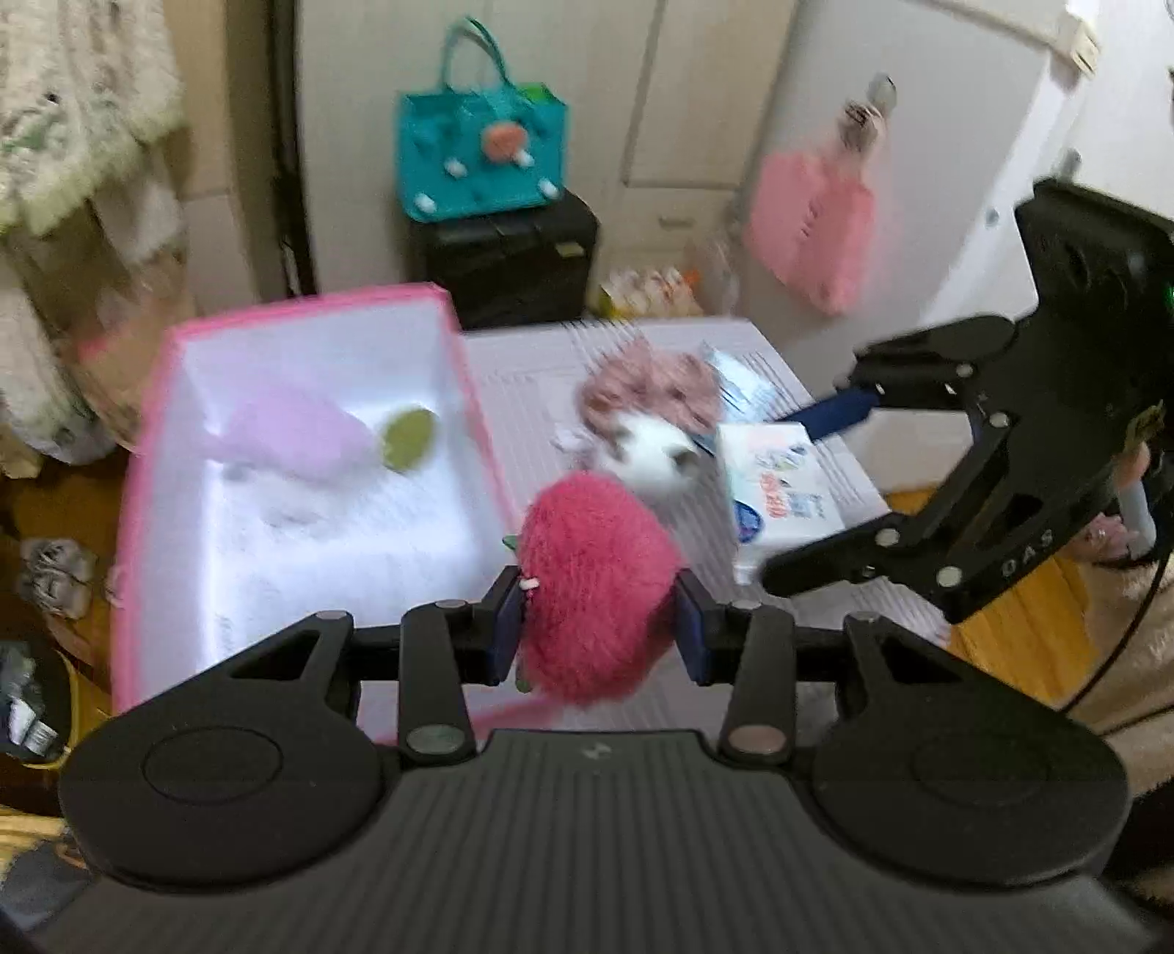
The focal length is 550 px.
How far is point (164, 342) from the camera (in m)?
0.779
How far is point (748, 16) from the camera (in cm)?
86.3
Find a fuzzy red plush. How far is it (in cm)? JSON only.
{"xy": [595, 588], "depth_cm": 13.2}
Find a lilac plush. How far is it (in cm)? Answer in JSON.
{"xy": [294, 437], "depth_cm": 28.7}
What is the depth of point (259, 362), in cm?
33.5
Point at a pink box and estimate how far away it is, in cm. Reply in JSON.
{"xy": [147, 456], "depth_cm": 23.0}
